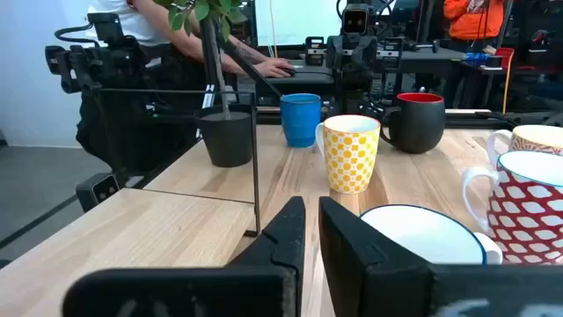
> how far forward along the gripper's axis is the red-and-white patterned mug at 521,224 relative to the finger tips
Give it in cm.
14.9 cm
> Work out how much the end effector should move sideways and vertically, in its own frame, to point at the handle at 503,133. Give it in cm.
29.7 cm right; 5.2 cm down
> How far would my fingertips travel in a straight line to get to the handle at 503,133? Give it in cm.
42.4 cm
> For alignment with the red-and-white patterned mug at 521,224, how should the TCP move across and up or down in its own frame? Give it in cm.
22.4 cm right; 10.5 cm down
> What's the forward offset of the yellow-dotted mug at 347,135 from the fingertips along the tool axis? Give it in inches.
11.4 in
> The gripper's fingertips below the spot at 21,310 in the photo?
no
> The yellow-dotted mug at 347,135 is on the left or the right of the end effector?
right
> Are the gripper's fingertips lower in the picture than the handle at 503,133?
yes
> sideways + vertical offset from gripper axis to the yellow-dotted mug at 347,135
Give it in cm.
7.2 cm right; 5.3 cm down
